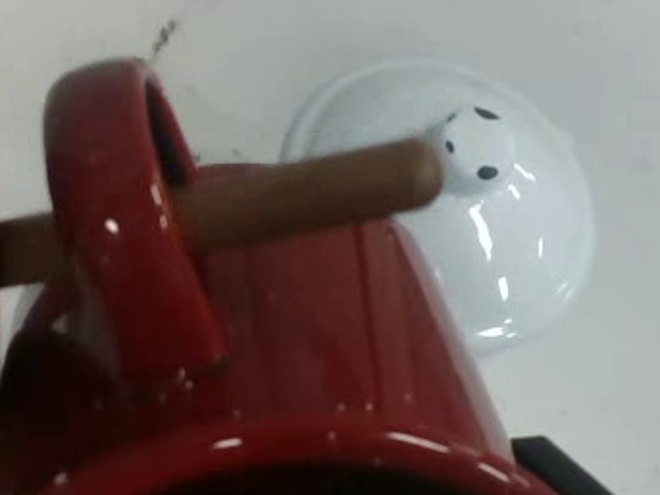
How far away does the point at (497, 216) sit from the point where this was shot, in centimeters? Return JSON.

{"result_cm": 35.9}

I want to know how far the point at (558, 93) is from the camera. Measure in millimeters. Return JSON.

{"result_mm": 552}

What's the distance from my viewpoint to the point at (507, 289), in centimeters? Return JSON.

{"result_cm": 36.2}

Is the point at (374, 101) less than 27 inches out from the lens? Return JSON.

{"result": true}

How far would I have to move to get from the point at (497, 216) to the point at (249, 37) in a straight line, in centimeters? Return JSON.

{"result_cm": 19.9}

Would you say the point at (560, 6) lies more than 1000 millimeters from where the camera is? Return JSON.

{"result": false}

